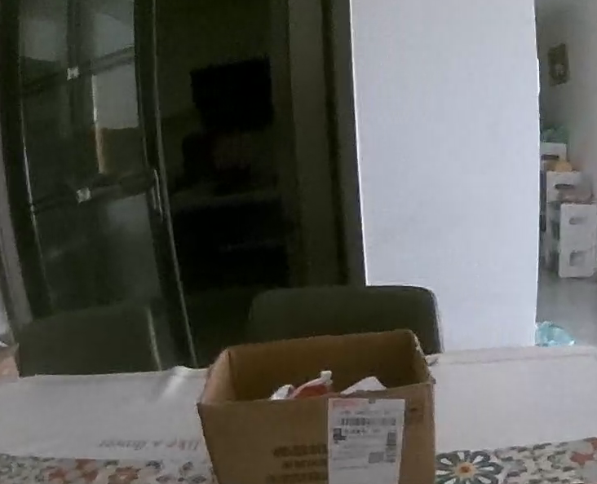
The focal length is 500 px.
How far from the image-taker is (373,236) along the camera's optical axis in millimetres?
1664

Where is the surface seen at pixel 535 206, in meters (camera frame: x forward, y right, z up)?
(1.557, 0.779, 0.145)

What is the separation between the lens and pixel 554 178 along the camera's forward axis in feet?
11.604

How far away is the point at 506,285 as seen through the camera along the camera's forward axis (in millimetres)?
1625

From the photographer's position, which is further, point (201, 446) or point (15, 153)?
point (15, 153)

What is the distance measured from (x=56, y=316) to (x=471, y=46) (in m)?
1.410

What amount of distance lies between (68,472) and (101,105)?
5.136 feet

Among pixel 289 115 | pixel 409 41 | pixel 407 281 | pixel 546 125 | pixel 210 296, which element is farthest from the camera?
pixel 546 125

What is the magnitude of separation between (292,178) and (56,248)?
105.9 centimetres

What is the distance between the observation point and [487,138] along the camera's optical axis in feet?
5.050

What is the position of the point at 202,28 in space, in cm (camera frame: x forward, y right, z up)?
(178.4, -39.1, 82.1)

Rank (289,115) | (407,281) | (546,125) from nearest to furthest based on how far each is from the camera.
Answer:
(407,281)
(289,115)
(546,125)

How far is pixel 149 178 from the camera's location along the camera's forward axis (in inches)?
73.43

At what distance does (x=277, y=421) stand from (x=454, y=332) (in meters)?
1.355

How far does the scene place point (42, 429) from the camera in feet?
2.532

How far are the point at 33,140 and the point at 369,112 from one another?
4.589 feet

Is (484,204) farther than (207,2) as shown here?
No

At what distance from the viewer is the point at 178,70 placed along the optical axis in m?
1.813

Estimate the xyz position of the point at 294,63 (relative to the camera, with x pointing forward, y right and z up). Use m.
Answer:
(1.777, -0.040, 0.658)

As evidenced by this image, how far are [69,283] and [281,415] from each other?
6.113ft

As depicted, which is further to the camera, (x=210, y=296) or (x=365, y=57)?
(x=210, y=296)

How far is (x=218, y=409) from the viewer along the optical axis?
18.39 inches

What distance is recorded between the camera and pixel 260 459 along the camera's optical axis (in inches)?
18.73
